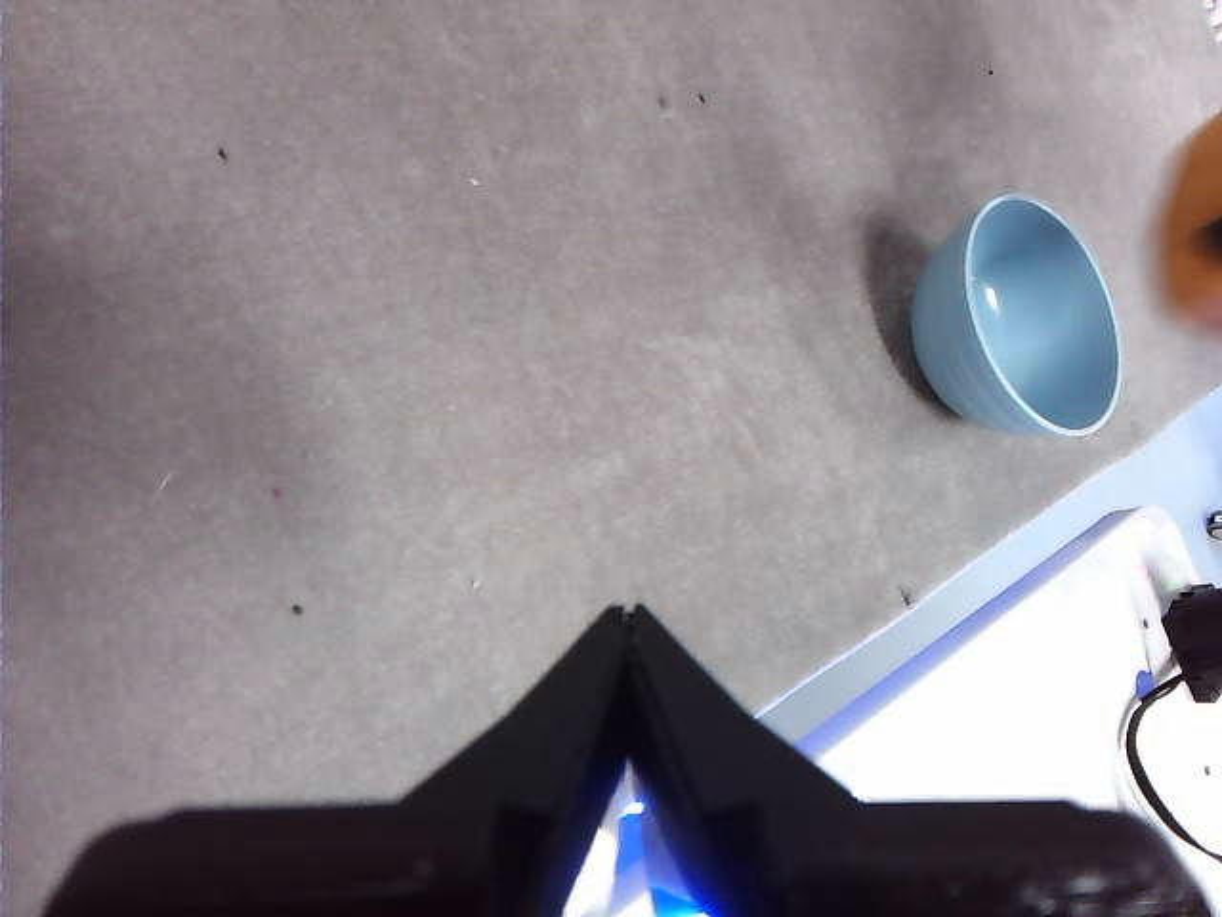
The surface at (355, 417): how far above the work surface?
Approx. 0.000 m

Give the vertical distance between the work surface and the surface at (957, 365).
Approx. 0.036 m

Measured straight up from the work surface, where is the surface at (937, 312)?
Approx. 0.036 m

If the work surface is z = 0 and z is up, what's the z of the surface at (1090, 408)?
Approx. 0.050 m

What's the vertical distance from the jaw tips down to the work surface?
Approx. 0.172 m

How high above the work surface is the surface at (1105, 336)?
Approx. 0.050 m

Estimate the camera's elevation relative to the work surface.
Approx. 0.279 m

